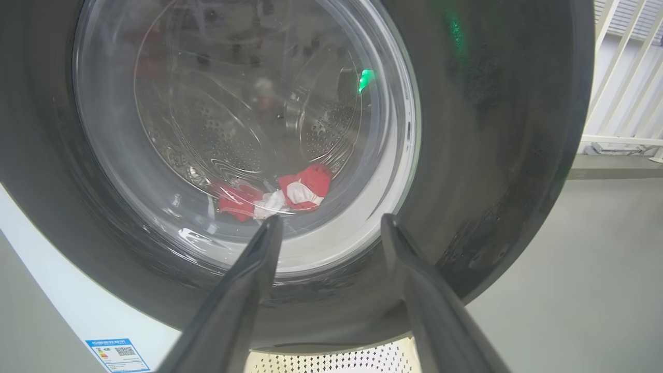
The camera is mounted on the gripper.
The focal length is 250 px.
Is the surface at column 563, row 248 nearer the camera than the surface at column 60, row 302, or is it the reverse?
=> The nearer one is the surface at column 60, row 302.
Is the surface at column 509, row 313 nearer the camera than the surface at column 142, row 335, or is it the reverse?
=> The nearer one is the surface at column 142, row 335.
Is the surface at column 142, row 352 nearer the camera than the surface at column 605, row 118, or is it the reverse?
=> The nearer one is the surface at column 142, row 352.
From the camera, how far is the surface at column 574, row 334?
=> About 570 mm from the camera.
dist the surface at column 563, row 248 to the surface at column 60, row 302?
=> 1306 mm or so.
